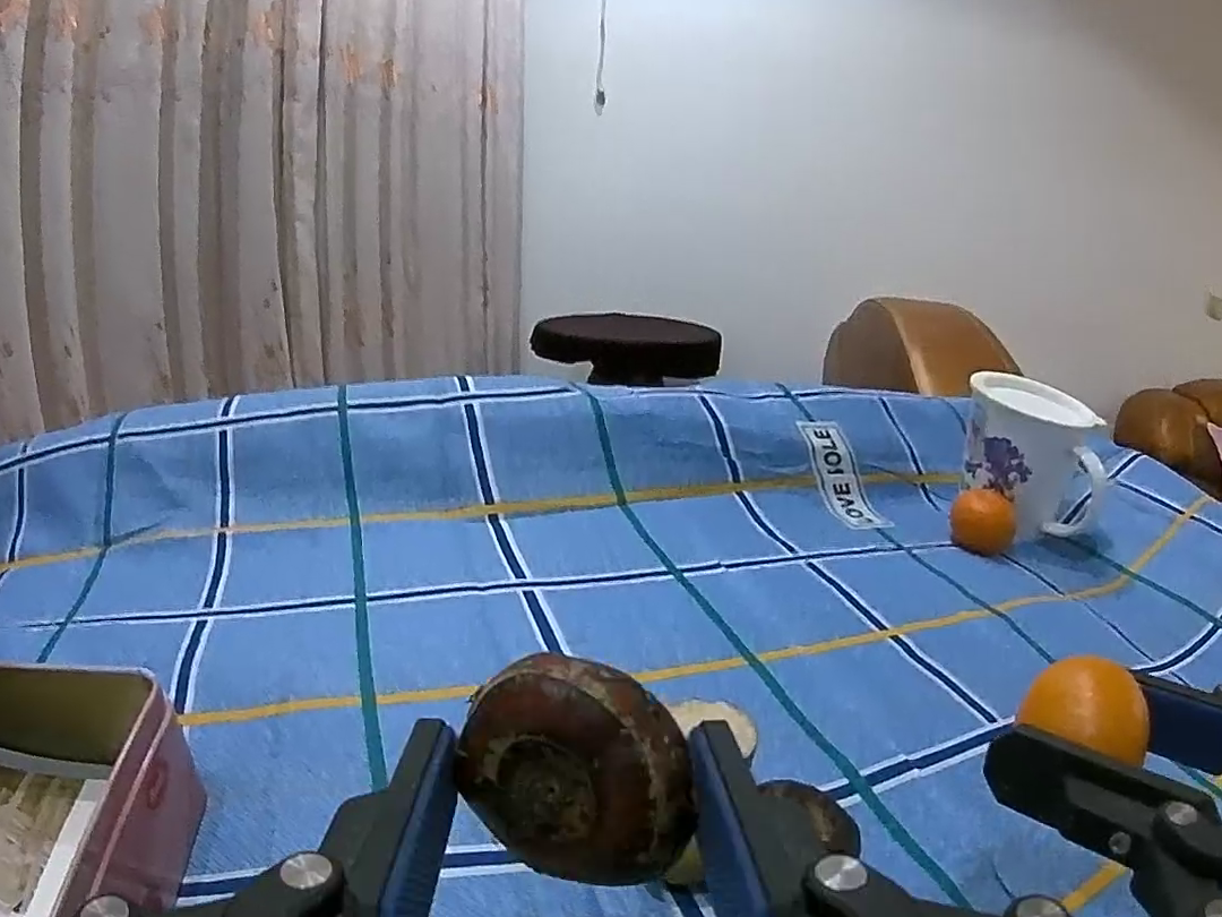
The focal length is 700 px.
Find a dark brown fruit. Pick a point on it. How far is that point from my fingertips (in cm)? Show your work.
Where the fingertips would meet: pixel (563, 742), depth ≈ 13.1 cm
Dark brown fruit: pixel (574, 763), depth ≈ 10.7 cm
Ahead = object depth - fingertip depth = 10.7 - 13.1 = -2.4 cm
Right of the fingertips ≈ 0.2 cm
Down from the fingertips ≈ -0.3 cm
Distance = √(ahead² + right² + down²) = √((-2.4)² + 0.2² + (-0.3)²) = 2.4 cm
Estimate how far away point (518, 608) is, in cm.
31.5
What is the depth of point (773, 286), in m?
2.381
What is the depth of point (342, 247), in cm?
153.6
